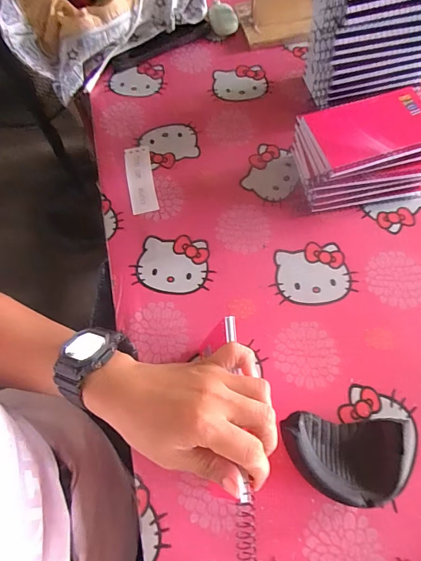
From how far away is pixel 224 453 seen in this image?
0.219m

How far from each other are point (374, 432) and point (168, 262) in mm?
265

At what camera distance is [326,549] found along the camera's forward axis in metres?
0.273

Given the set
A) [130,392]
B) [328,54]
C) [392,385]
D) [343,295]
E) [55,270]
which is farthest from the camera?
[55,270]

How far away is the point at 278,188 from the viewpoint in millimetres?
431

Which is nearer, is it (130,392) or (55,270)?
(130,392)

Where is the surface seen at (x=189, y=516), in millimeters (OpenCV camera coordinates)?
(-18, 200, 291)

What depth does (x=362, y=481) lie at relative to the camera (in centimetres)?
27.9

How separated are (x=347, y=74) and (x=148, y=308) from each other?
368 mm

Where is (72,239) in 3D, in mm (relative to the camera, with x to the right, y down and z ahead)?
(-545, -159, 1430)

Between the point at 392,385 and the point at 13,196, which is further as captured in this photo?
the point at 13,196

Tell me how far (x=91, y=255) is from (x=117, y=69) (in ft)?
3.128

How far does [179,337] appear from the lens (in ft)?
1.184

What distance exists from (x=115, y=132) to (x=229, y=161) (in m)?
0.168

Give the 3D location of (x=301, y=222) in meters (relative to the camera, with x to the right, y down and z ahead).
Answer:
(0.106, -0.067, 0.406)

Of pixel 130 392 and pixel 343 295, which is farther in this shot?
pixel 343 295

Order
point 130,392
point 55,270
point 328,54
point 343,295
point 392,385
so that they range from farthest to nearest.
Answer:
point 55,270 > point 328,54 > point 343,295 > point 392,385 > point 130,392

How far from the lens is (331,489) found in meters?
0.272

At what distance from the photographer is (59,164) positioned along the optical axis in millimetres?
1392

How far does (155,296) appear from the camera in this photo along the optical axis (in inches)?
15.10

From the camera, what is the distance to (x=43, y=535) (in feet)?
0.860

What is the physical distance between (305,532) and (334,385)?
4.89 inches

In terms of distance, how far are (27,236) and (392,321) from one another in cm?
145.2
